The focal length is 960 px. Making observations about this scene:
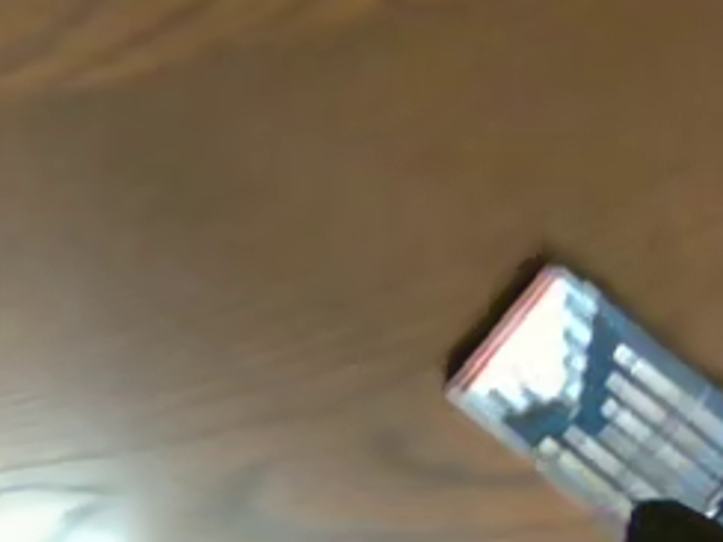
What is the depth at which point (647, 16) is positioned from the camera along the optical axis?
1.449 feet

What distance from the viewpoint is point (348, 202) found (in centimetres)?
42.8

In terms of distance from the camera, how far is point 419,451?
44.5 centimetres

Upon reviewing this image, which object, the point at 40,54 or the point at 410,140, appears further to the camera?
the point at 410,140

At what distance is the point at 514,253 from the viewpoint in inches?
17.42

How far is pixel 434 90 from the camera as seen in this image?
429 millimetres

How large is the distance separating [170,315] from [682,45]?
0.816 ft

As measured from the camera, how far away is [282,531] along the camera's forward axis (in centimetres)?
43.8

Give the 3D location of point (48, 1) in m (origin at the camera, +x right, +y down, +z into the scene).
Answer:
(-0.134, -0.117, 0.395)

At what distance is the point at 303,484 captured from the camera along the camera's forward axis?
1.434 ft

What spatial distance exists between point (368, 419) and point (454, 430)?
0.125 feet

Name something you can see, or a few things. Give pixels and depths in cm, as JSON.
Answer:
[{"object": "bit pack", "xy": [608, 404], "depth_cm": 45.4}]

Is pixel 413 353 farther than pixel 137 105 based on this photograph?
Yes

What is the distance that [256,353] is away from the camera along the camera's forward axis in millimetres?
427

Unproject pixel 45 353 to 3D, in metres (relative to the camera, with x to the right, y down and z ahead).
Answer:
(-0.139, 0.037, 0.411)

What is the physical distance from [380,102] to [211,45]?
77 millimetres

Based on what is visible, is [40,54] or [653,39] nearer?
[40,54]

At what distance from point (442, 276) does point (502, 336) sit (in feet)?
0.12
